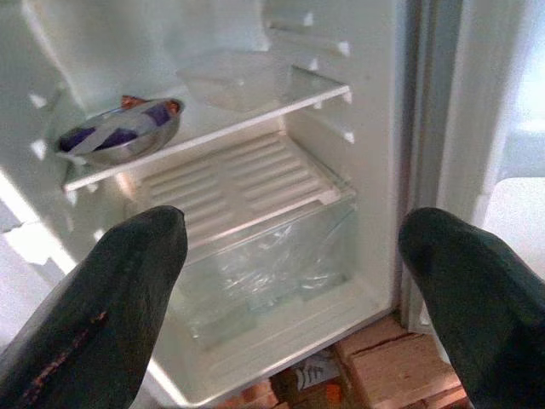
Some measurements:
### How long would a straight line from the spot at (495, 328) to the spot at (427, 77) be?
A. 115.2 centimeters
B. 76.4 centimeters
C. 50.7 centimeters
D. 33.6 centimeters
D

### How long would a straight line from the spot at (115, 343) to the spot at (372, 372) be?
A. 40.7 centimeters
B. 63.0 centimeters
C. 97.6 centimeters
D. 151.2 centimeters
B

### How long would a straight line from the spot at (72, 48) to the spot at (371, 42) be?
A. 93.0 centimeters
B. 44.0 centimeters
B

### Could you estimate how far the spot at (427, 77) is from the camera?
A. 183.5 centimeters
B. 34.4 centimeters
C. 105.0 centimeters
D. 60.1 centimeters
B

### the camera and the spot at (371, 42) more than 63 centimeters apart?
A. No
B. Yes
A

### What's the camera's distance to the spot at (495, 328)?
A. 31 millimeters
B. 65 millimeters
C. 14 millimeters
B

